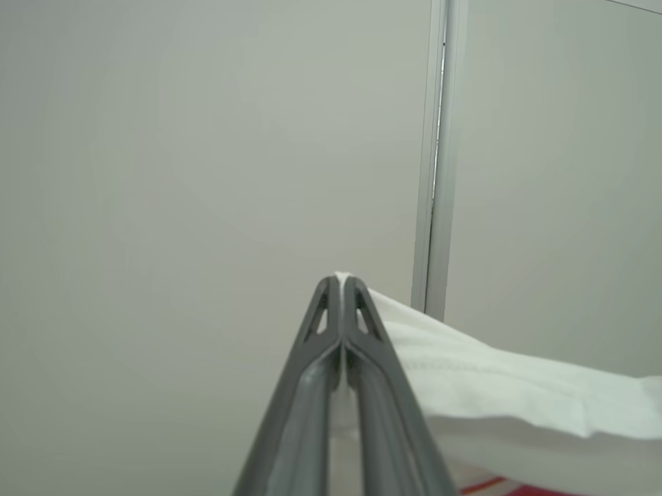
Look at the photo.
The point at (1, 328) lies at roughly 0.605 metres from the camera.
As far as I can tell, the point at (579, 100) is 0.703 metres from the camera.
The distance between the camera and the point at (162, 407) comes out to 0.635 metres.
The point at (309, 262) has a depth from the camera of 0.661 metres.
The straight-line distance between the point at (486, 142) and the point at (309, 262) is 0.426 metres.
